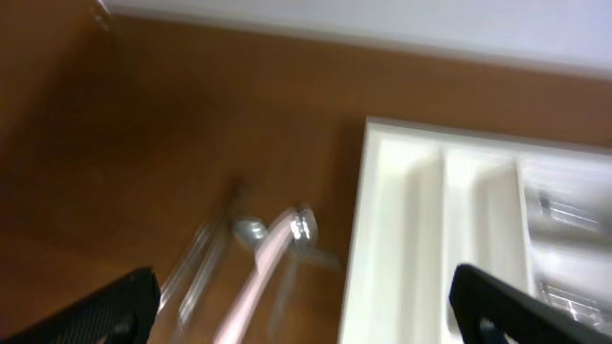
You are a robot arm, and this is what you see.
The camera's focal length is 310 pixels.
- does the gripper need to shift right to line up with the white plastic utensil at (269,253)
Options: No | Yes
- No
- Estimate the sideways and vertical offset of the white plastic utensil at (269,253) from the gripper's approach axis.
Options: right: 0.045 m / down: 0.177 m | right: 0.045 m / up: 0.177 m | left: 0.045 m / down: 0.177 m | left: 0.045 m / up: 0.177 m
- left: 0.045 m / down: 0.177 m
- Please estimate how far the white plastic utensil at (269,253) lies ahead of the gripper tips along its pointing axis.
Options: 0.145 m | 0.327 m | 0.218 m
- 0.218 m
